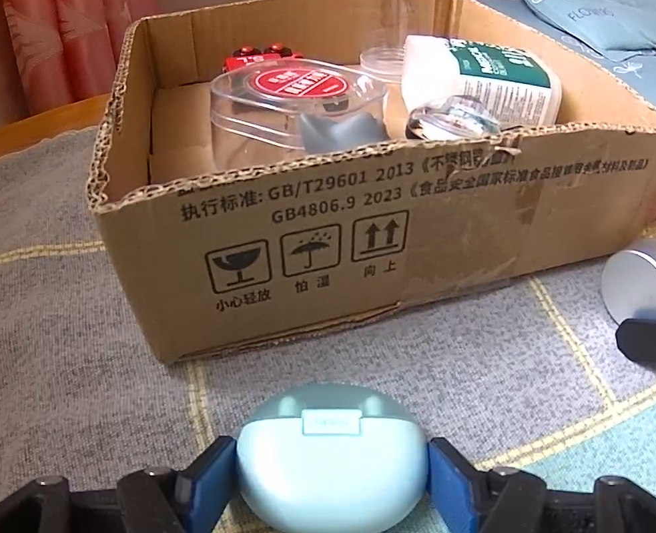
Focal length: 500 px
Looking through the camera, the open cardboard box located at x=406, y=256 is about 17.8 cm away.
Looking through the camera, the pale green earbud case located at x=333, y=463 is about 12.3 cm away.
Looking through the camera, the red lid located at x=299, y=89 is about 20.8 cm away.
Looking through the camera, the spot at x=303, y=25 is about 34.2 cm away.
